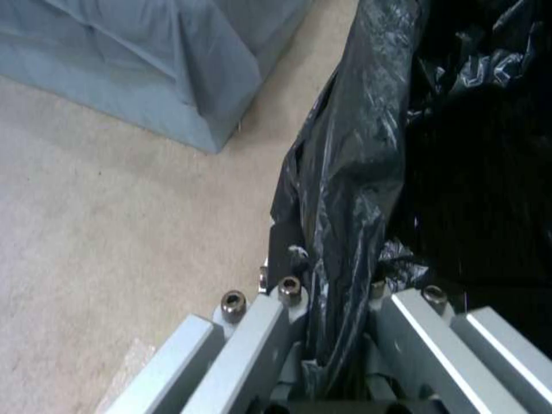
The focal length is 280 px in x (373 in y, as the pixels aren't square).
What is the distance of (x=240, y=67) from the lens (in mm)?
498

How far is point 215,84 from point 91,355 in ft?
1.354

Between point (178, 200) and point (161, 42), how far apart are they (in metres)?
0.246

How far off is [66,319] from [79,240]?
14.1 centimetres

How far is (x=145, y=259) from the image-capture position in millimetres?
559

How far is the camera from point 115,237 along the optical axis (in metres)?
0.595

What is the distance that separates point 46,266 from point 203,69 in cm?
46.1

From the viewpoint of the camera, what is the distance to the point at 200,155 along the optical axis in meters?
0.671

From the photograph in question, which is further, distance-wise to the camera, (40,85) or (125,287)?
(40,85)

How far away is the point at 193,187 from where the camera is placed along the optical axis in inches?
24.78

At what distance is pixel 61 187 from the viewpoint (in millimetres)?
698

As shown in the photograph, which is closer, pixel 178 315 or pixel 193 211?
pixel 178 315

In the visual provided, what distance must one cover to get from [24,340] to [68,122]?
1.654 ft

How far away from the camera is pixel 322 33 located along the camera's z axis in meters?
0.823

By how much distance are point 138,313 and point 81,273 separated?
16.3 centimetres

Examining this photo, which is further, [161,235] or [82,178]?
[82,178]

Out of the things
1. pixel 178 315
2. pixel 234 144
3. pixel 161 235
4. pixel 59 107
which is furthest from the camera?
pixel 59 107

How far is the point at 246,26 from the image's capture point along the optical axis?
0.533 meters

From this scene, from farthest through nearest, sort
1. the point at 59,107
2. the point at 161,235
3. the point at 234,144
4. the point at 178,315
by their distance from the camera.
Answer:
the point at 59,107, the point at 234,144, the point at 161,235, the point at 178,315

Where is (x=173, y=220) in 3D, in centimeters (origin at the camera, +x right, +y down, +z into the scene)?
(-21.5, 1.4, 59.4)

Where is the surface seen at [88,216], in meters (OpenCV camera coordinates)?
(-0.425, 0.008, 0.636)

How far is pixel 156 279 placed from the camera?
534 millimetres

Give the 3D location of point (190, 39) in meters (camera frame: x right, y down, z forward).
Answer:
(-0.138, -0.208, 0.454)
